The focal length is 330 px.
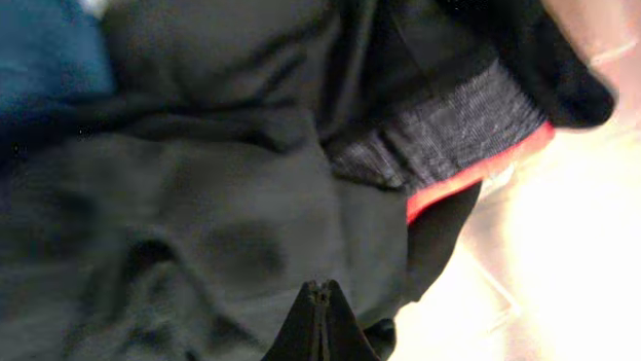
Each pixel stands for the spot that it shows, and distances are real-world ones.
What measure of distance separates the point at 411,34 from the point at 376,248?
95 millimetres

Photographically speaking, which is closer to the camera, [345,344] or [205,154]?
[345,344]

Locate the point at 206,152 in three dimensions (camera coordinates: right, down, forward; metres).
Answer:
(-0.045, -0.011, 0.132)

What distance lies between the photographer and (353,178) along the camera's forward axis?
154 millimetres

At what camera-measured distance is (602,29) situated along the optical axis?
231 millimetres

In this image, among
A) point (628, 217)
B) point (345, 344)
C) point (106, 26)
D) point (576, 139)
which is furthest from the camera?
point (628, 217)

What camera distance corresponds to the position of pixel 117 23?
130mm

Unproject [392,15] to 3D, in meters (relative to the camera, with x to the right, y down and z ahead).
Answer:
(0.029, -0.066, 0.132)

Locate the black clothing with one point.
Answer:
(200, 230)

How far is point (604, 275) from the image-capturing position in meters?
0.275

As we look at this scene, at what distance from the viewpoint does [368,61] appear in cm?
14.2

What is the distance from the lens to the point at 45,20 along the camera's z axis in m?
0.121

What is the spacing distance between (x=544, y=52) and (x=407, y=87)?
5.2cm

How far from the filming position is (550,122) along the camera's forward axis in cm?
13.3

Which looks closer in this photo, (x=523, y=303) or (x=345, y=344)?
(x=345, y=344)

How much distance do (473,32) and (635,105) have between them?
0.707ft

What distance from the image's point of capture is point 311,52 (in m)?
0.142

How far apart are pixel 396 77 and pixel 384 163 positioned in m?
0.038
